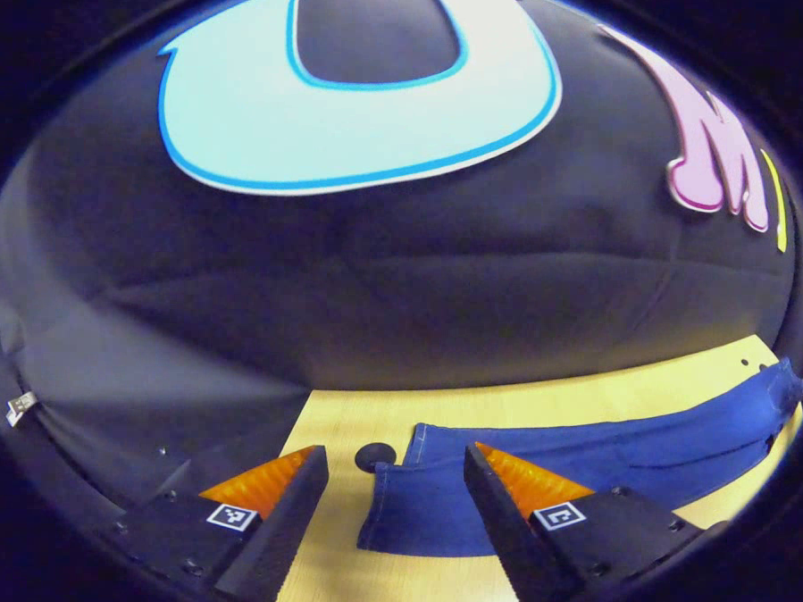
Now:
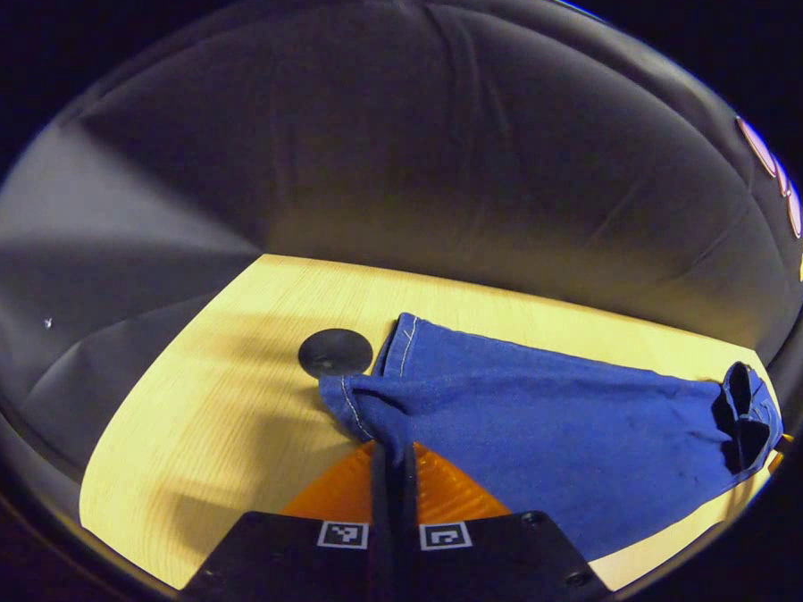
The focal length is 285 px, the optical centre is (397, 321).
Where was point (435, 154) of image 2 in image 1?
[401, 339]
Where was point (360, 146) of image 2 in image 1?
[356, 342]
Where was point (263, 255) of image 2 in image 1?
[312, 392]
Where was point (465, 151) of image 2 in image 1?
[418, 335]
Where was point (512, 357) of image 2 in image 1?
[482, 441]
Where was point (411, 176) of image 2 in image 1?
[392, 351]
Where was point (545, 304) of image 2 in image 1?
[513, 390]
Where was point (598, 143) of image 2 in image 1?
[504, 305]
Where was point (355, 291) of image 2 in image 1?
[382, 411]
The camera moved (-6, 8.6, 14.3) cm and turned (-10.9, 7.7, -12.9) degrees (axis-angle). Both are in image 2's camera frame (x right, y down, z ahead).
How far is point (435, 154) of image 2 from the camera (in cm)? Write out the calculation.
Same point in image 1: (401, 339)
Lens distortion: too large to triangulate
Depth ≈ 15.8 cm
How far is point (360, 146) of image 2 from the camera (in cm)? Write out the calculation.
Same point in image 1: (356, 342)
Lens distortion: too large to triangulate
Depth ≈ 15.8 cm
